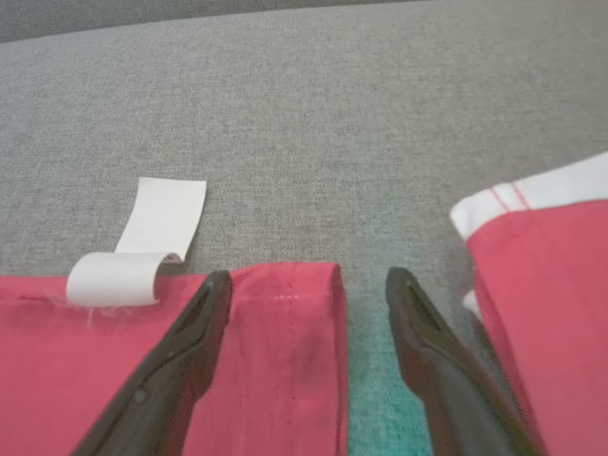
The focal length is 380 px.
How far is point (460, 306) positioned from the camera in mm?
113

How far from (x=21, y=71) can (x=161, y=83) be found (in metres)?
0.080

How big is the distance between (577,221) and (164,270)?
4.52 inches

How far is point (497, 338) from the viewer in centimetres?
8.3

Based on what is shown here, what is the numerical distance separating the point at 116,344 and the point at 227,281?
0.132 ft

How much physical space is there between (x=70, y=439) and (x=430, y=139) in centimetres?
14.9

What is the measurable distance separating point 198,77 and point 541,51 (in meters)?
0.154

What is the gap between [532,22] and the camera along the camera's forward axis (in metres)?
0.189

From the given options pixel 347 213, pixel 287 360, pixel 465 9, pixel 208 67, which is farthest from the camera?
pixel 465 9

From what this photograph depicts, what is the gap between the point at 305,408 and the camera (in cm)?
9.6

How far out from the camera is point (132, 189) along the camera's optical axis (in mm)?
140

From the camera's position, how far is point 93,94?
0.560ft

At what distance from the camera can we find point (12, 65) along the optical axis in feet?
0.632

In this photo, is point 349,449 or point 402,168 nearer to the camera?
point 349,449

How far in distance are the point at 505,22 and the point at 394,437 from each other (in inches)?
7.71

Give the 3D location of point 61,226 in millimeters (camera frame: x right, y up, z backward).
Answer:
(-85, 1, -133)

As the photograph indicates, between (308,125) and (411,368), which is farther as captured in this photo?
(308,125)

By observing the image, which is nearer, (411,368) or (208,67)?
(411,368)

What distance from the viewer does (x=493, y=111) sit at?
15.3 centimetres

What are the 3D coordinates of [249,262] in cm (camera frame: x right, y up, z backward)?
(-1.7, -1.1, -12.3)

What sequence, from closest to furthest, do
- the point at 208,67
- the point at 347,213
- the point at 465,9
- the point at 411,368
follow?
the point at 411,368 < the point at 347,213 < the point at 208,67 < the point at 465,9

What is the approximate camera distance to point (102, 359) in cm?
10.7

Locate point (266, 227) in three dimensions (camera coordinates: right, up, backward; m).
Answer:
(-0.013, 0.000, -0.129)
